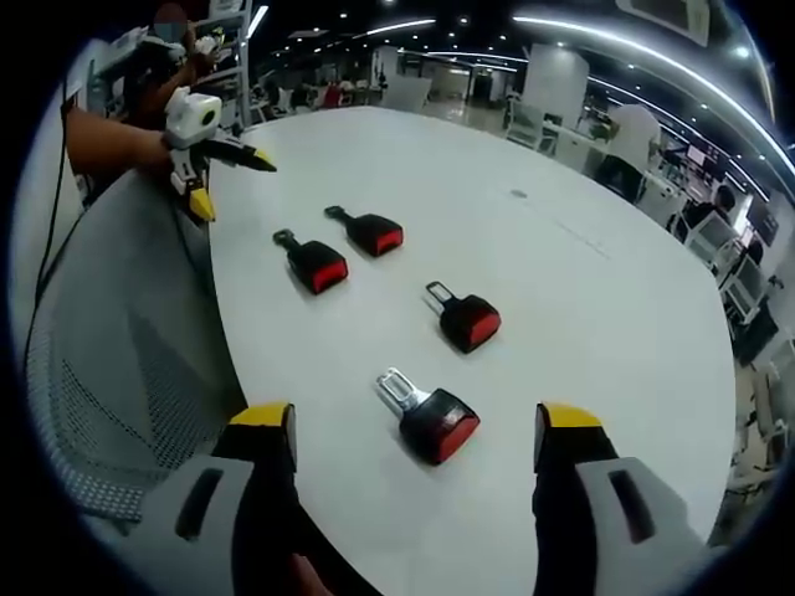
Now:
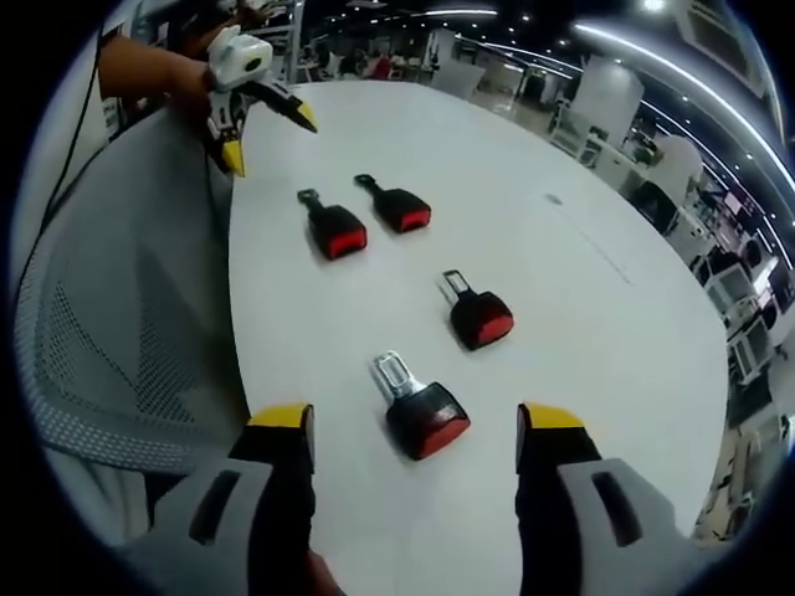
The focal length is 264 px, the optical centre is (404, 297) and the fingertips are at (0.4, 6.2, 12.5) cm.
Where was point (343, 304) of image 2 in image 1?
[336, 334]
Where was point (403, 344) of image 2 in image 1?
[400, 359]
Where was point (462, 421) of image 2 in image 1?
[472, 420]
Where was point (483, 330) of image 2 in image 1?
[474, 332]
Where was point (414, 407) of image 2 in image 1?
[422, 416]
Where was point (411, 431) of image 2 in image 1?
[423, 439]
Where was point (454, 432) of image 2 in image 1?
[465, 432]
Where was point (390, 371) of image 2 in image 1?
[394, 387]
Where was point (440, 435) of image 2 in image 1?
[453, 437]
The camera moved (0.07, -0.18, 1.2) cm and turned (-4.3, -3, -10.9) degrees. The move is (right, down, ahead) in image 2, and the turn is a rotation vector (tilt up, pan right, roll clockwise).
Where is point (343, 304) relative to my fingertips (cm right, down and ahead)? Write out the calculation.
In image 1: (336, 334)
Lens distortion: small
With the camera's turn undone = (336, 334) rotated by (4.3, 3, 10.9) degrees = (347, 302)
Shift in x = 347 - 343 = 4 px, too small to triangulate
Estimated depth ≈ 25.6 cm
Right of the camera = (x - centre x) × depth / focal length = (343 - 404) × 25.6 / 264 = -5.9 cm
Down from the camera = (y - centre y) × depth / focal length = (304 - 297) × 25.6 / 264 = 0.7 cm
From the fingertips = (right, down, depth) - fingertips = (-5.9, 0.7, 25.6) - (0.4, 6.2, 12.5) = (-6.3, -5.5, 13.1) cm
Between the fingers? no
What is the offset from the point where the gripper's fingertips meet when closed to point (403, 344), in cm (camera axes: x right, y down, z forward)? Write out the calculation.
In image 1: (400, 359)
Lens distortion: small
With the camera's turn undone = (400, 359) rotated by (4.3, 3, 10.9) degrees = (404, 338)
Shift in y = 338 - 344 = -6 px, too small to triangulate
Estimated depth ≈ 24.0 cm
Right of the camera = (x - centre x) × depth / focal length = (403 - 404) × 24.0 / 264 = -0.1 cm
Down from the camera = (y - centre y) × depth / focal length = (344 - 297) × 24.0 / 264 = 4.3 cm
From the fingertips = (right, down, depth) - fingertips = (-0.1, 4.3, 24.0) - (0.4, 6.2, 12.5) = (-0.5, -1.9, 11.5) cm
Between the fingers? no
